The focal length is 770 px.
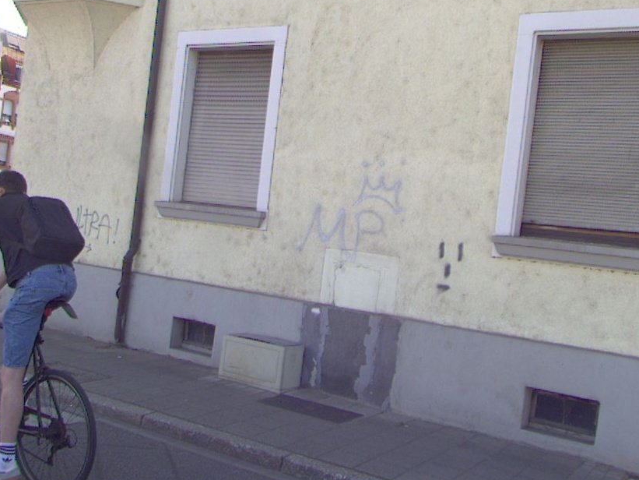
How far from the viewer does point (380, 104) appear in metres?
7.53

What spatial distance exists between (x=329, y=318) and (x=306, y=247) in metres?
0.76

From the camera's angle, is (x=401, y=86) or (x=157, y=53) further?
(x=157, y=53)

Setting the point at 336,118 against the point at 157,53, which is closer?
the point at 336,118

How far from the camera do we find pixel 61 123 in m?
9.88

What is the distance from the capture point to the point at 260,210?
26.7 feet

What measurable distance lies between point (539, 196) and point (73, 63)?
6153mm

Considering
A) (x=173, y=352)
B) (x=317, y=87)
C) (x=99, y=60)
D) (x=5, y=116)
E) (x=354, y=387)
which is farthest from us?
(x=5, y=116)

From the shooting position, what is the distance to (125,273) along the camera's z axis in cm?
885

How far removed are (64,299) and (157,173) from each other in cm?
483

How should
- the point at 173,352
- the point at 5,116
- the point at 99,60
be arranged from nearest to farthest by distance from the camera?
the point at 173,352 < the point at 99,60 < the point at 5,116

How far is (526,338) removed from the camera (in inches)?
262

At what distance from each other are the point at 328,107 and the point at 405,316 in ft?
7.16

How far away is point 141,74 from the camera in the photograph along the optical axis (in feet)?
30.2

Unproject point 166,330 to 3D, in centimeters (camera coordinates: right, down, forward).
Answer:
(-173, 98, 865)

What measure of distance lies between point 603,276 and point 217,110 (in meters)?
4.58

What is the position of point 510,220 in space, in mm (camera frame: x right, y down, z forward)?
(1685, -160, 6821)

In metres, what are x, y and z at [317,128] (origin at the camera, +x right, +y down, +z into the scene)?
(-0.03, -1.09, 7.89)

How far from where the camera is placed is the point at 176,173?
887 cm

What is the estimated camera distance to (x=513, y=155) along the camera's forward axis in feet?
22.4

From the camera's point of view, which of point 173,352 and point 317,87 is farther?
point 173,352

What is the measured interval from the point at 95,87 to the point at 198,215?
2.40 m

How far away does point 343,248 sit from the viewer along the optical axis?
25.0 ft
